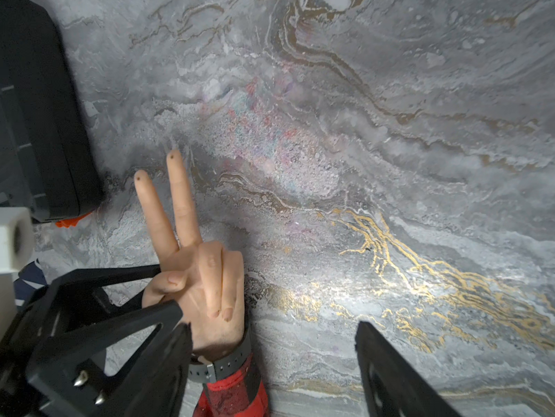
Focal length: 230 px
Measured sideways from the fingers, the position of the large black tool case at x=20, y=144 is 32 centimetres left.
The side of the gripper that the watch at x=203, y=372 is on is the left.
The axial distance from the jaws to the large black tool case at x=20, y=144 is 22 centimetres.
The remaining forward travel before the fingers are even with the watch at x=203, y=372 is 6 centimetres.
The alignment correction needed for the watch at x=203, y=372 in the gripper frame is 6 centimetres left and 13 centimetres down.
